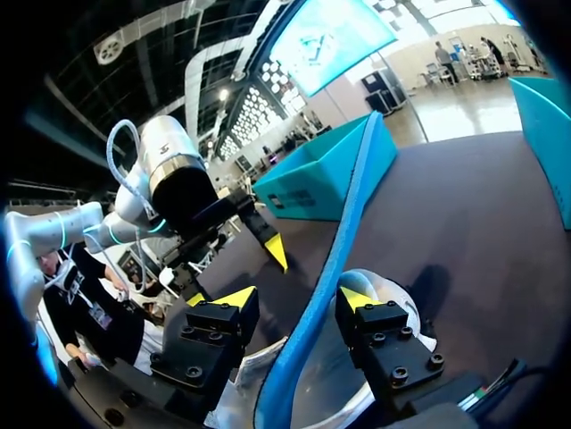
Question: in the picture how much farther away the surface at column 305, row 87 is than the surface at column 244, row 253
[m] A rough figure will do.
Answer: 0.8

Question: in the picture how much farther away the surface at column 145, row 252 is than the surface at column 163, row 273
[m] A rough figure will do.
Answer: 1.8

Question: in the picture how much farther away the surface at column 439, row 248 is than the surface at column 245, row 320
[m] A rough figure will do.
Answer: 0.1

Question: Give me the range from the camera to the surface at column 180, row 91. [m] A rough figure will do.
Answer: 3.8

